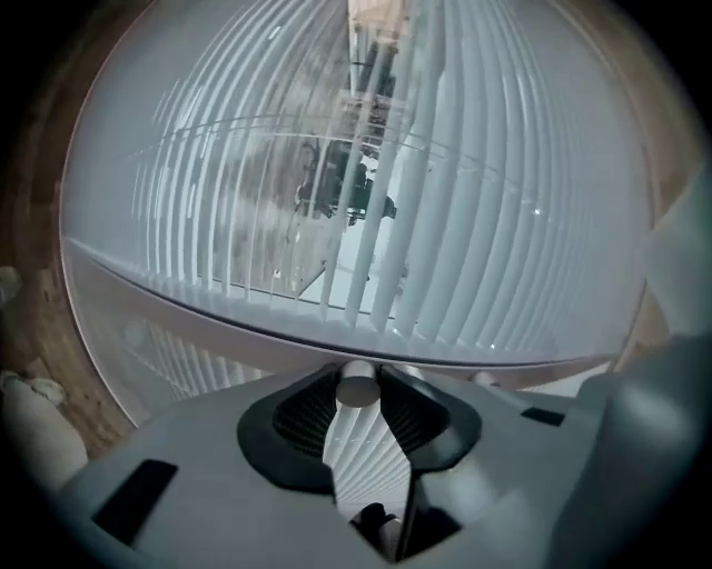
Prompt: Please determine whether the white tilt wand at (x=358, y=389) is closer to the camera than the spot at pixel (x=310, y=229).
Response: yes

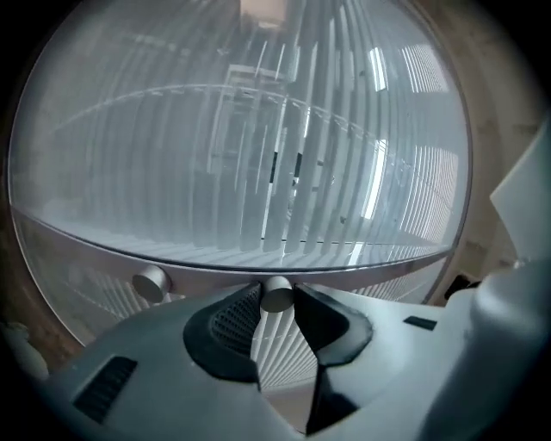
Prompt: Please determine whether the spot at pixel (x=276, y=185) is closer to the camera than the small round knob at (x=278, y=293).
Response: no

